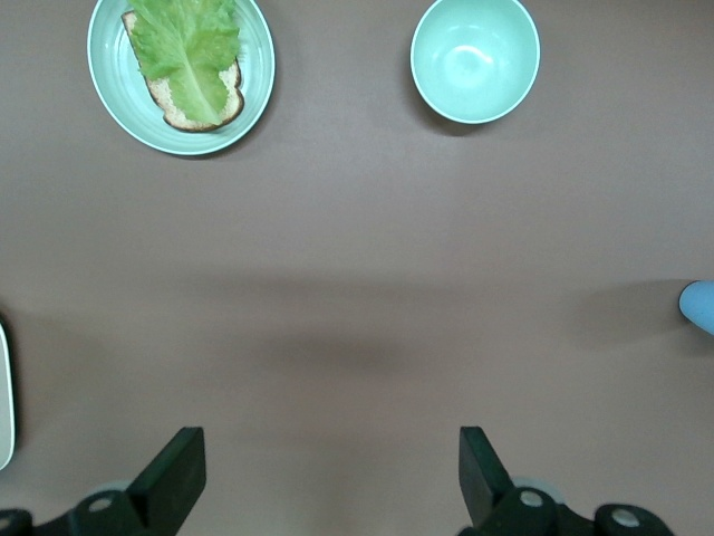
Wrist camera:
Give me the range from the camera to the spot at (488, 28). Tell me briefly. -> I'd estimate 47.5 centimeters.
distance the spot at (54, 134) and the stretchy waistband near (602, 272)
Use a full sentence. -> I'd need a view that shows the stretchy waistband, and this one doesn't.
What's the z-distance of the mint-green bowl from the camera? Tell me briefly. -> Around 48.8 centimeters.
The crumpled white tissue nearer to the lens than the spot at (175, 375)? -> The camera can't see the crumpled white tissue from here.
